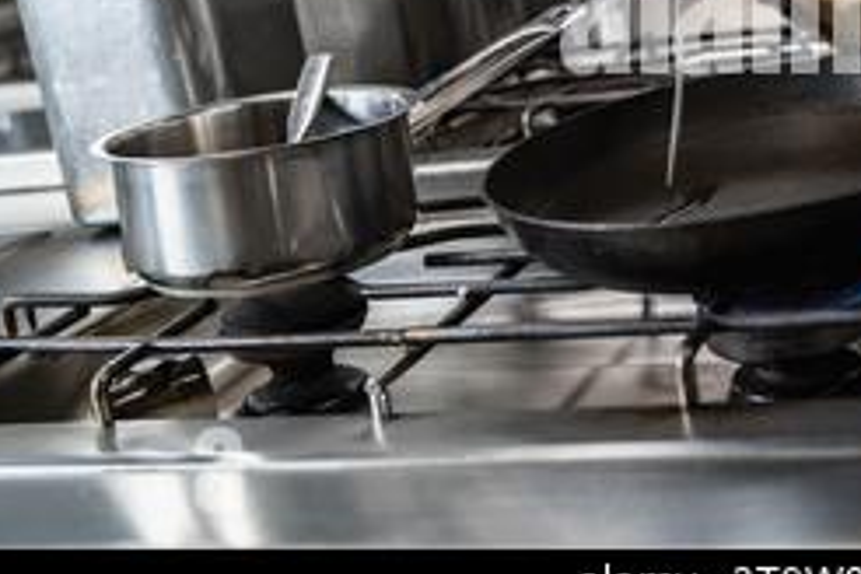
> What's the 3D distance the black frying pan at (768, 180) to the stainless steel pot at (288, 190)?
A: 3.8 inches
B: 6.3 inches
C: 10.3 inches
C
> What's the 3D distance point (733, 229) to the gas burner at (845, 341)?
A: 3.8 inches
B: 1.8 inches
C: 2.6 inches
A
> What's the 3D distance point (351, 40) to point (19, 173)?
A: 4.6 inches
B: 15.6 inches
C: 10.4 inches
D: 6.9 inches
C
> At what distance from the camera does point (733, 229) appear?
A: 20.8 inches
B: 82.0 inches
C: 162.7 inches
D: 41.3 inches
D
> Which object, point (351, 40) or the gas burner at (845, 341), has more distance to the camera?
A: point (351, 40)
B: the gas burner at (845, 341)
A
